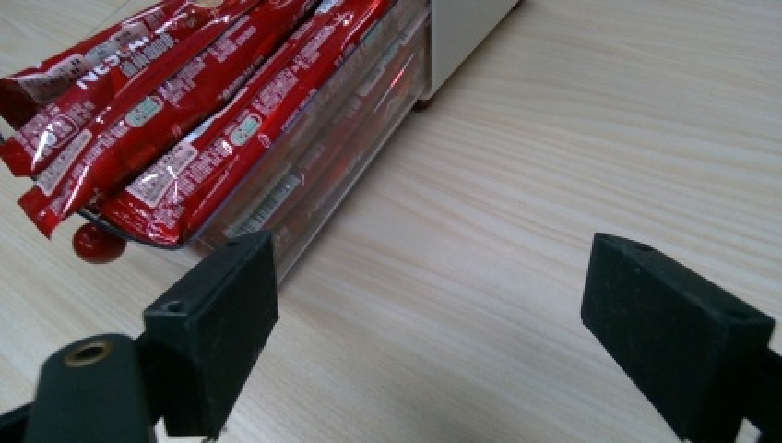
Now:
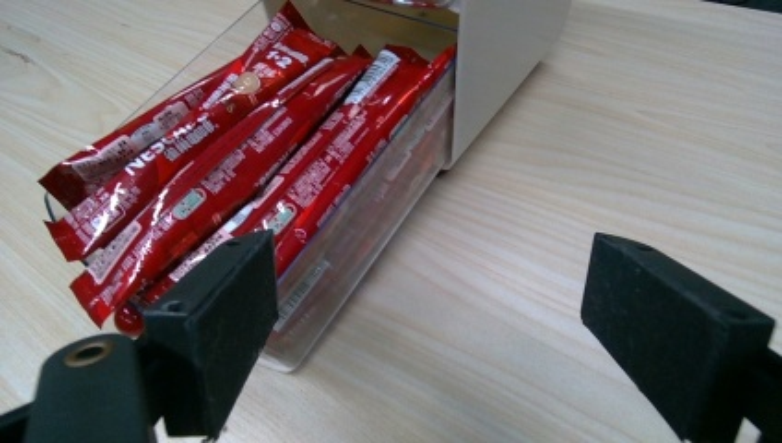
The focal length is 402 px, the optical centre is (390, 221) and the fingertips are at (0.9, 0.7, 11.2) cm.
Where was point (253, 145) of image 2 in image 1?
[214, 54]
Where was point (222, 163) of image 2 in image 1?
[180, 71]
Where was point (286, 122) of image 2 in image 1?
[250, 31]
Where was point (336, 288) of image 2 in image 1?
[309, 213]
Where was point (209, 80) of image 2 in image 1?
[170, 1]
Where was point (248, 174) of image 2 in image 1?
[209, 85]
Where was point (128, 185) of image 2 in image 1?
[80, 99]
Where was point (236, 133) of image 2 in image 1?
[195, 41]
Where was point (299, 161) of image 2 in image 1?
[264, 71]
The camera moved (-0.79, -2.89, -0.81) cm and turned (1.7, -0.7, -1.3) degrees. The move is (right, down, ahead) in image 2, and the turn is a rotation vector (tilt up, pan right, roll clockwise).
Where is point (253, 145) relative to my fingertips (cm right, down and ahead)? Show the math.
Match in image 1: (214, 54)
Lens distortion: small
Without the rotation = (214, 54) rotated by (-1.7, 0.7, 1.3) degrees = (225, 65)
Parallax in y = 65 - 145 = -80 px
Pixels from centre = 65 - 221 = -156 px
Depth = (focal length * move down - pixels from centre * move ahead) / parallax = (402 * (-2.89) - (-156) * (-0.81)) / (-80) = (-1161.78 - 126.36) / (-80) = -1288.14 / (-80) = 16.1 cm
Right of the camera = (x - centre x) * depth / focal length = (253 - 390) * 16.1 / 402 = -5.5 cm
Down from the camera = (y - centre y) * depth / focal length = (145 - 221) * 16.1 / 402 = -3.0 cm
Offset = (right, down, depth) - fingertips = (-5.5, -3.0, 16.1) - (0.9, 0.7, 11.2) = (-6.4, -3.7, 4.9) cm
Between the fingers? no
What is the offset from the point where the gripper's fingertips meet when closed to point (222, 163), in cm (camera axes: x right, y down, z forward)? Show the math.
Match in image 1: (180, 71)
Lens distortion: small
Without the rotation = (180, 71) rotated by (-1.7, 0.7, 1.3) degrees = (192, 81)
Parallax in y = 81 - 163 = -82 px
Pixels from centre = 81 - 221 = -140 px
Depth = (focal length * move down - pixels from centre * move ahead) / parallax = (402 * (-2.89) - (-140) * (-0.81)) / (-82) = (-1161.78 - 113.4) / (-82) = -1275.18 / (-82) = 15.6 cm
Right of the camera = (x - centre x) * depth / focal length = (222 - 390) * 15.6 / 402 = -6.5 cm
Down from the camera = (y - centre y) * depth / focal length = (163 - 221) * 15.6 / 402 = -2.3 cm
Offset = (right, down, depth) - fingertips = (-6.5, -2.3, 15.6) - (0.9, 0.7, 11.2) = (-7.4, -3.0, 4.4) cm
Between the fingers? no
